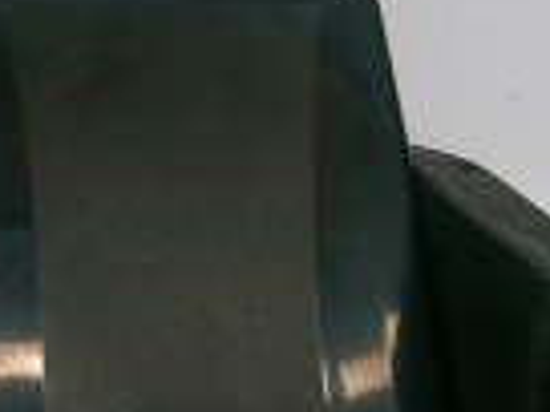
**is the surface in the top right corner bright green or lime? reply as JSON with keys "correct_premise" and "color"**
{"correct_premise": false, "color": "light grey"}

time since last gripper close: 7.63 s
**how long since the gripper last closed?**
The gripper last closed 7.63 s ago.

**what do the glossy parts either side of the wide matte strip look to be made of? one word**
Plastic

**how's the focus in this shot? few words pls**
Soft and blurry

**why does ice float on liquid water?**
Ice floats because it is less dense than liquid water.

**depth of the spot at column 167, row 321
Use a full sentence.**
The spot at column 167, row 321 lies at roughly 7.6cm from the camera.

